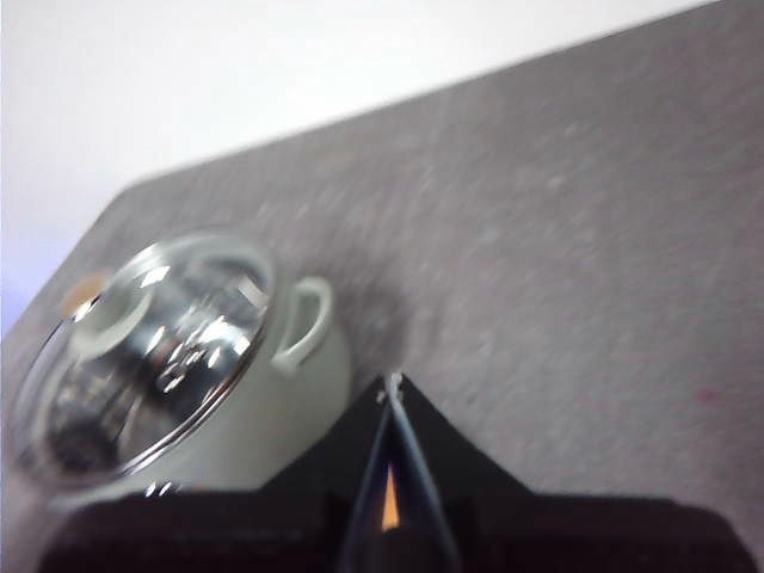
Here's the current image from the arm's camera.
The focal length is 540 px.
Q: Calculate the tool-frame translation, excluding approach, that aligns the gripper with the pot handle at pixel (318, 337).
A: Left by 49mm; down by 91mm
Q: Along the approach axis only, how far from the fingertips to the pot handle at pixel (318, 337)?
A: About 208mm
